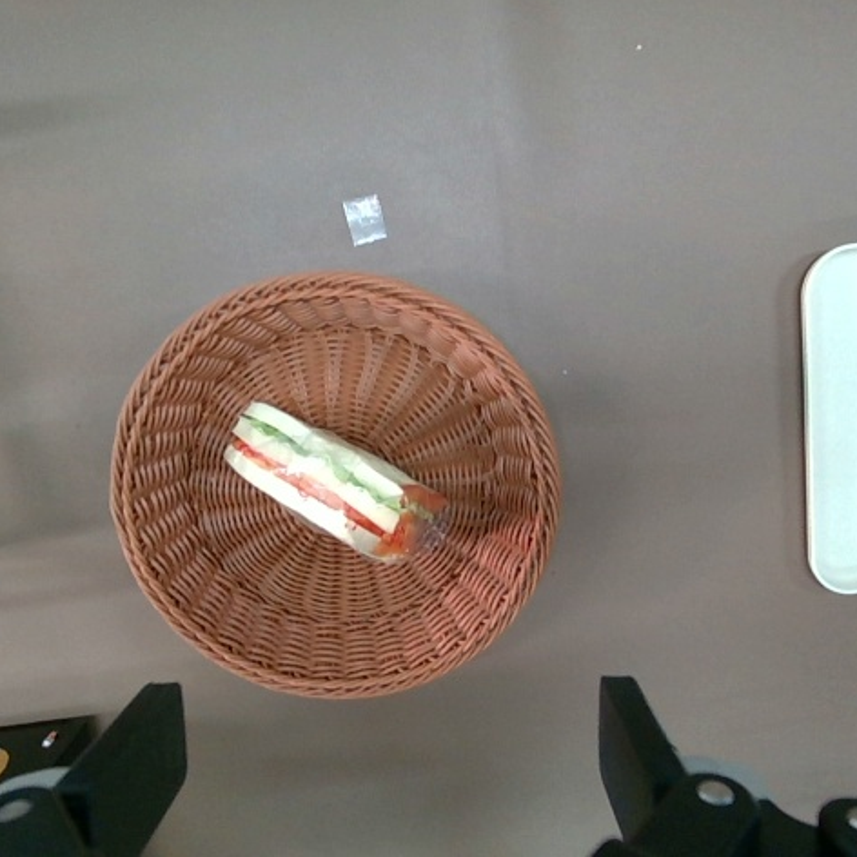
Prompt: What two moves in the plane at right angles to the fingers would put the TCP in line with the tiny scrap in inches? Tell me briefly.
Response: Approximately 1.5in to the left and 5.7in up.

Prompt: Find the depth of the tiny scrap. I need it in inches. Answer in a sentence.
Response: I'd estimate 19.1in.

